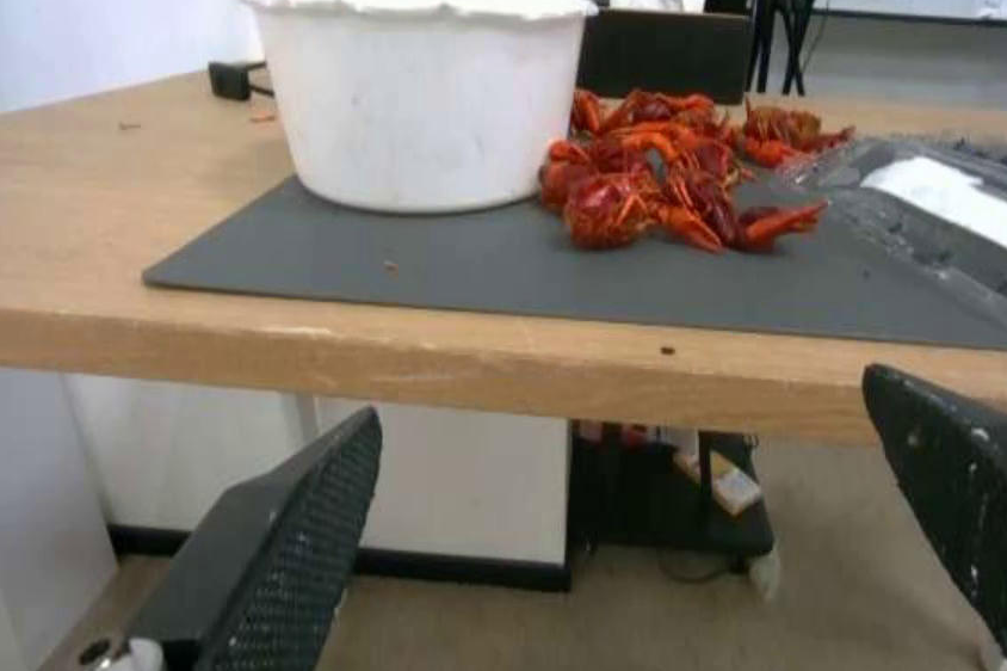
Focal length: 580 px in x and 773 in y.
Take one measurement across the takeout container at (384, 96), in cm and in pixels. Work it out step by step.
Physical size ≈ 18.5 cm
Opposite edges: (275, 91), (571, 107)
Apparent size = √((571 - 275)² + (107 - 91)²) = 296 px
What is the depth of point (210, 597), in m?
0.067
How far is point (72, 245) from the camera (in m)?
0.319
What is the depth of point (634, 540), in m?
1.197
